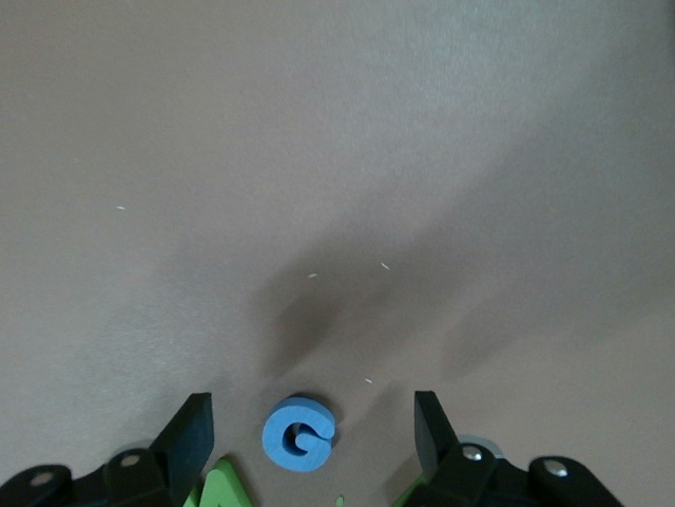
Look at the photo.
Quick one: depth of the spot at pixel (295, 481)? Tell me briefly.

Roughly 7.5 inches from the viewpoint.

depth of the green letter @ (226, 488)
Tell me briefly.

The green letter @ (226, 488) sits about 7.3 inches away.

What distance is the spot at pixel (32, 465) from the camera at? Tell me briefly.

About 7.7 inches from the camera.

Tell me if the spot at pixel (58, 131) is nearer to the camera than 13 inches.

yes

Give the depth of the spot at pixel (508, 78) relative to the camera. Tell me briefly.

It's 6.4 inches away.

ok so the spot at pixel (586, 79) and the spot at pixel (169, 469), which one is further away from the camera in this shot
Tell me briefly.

Probably the spot at pixel (586, 79).

